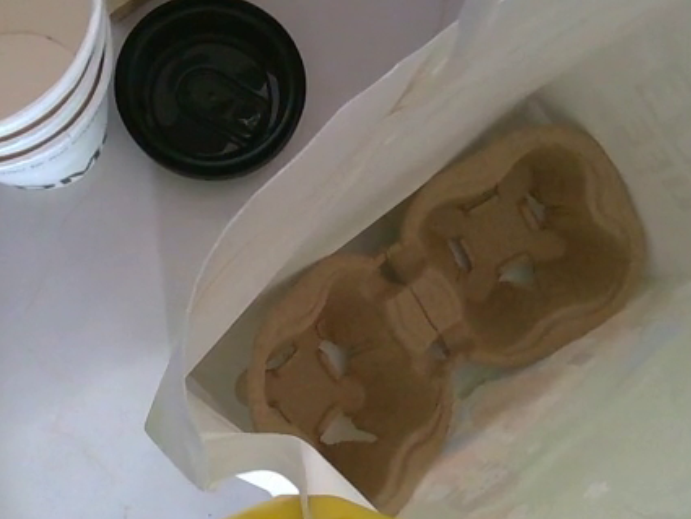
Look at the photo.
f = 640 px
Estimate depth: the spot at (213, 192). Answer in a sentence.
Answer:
The spot at (213, 192) sits about 322 millimeters away.
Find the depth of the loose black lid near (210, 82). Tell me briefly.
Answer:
317 millimeters, roughly.
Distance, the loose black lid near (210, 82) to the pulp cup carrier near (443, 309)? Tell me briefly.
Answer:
~158 millimeters
